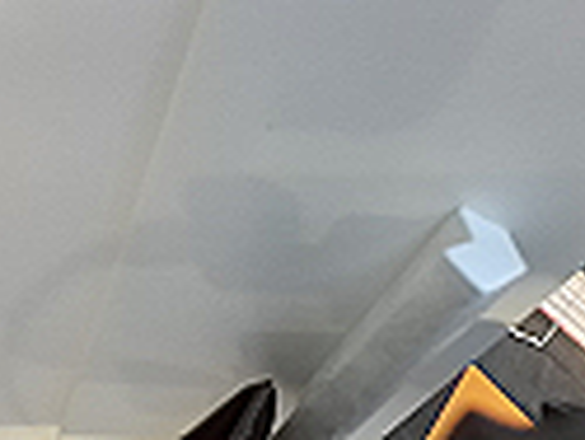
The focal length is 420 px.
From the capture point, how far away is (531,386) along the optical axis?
1.90 m

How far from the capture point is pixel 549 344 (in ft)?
7.43

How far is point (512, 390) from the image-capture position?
5.929 ft

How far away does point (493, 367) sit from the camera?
6.185ft

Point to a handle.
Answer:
(456, 273)

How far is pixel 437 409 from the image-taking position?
1.52m
